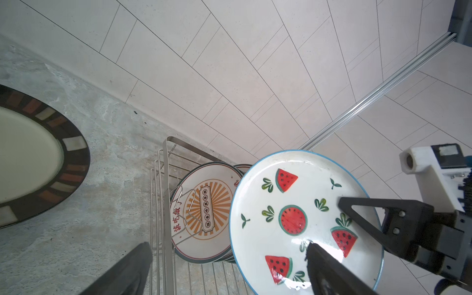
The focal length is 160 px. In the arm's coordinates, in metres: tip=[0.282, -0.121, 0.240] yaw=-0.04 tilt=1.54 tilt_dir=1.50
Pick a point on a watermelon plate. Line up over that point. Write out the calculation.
Watermelon plate: pixel (293, 193)
Spot straight below the gripper: below the image
Error right in the image ≈ 0.138 m
Error up in the image ≈ 0.144 m
Image right, in the arm's axes = (cos(yaw), sin(yaw)) = (cos(-0.04), sin(-0.04)) = (0.999, -0.040)
Image up, in the arm's axes = (-sin(yaw), cos(yaw)) = (0.040, 0.999)
Move = error right · image right + error up · image up = 0.138 · (0.999, -0.040) + 0.144 · (0.040, 0.999) = (0.144, 0.138) m
Goal = tip + move = (0.282, -0.121) + (0.144, 0.138) = (0.426, 0.017) m
Length of the move = √(0.144² + 0.138²) = 0.199 m
Lined up already (within 0.02 m)? 0.199 ≥ 0.02, so no
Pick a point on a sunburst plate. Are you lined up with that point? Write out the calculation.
Sunburst plate: pixel (203, 217)
Spot straight below the gripper: below the image
Error right in the image ≈ 0.077 m
Error up in the image ≈ 0.163 m
Image right, in the arm's axes = (cos(yaw), sin(yaw)) = (cos(-0.04), sin(-0.04)) = (0.999, -0.040)
Image up, in the arm's axes = (-sin(yaw), cos(yaw)) = (0.040, 0.999)
Move = error right · image right + error up · image up = 0.077 · (0.999, -0.040) + 0.163 · (0.040, 0.999) = (0.083, 0.160) m
Goal = tip + move = (0.282, -0.121) + (0.083, 0.160) = (0.365, 0.039) m
Length of the move = √(0.083² + 0.160²) = 0.180 m
Lined up (within 0.02 m)? 0.180 ≥ 0.02, so no
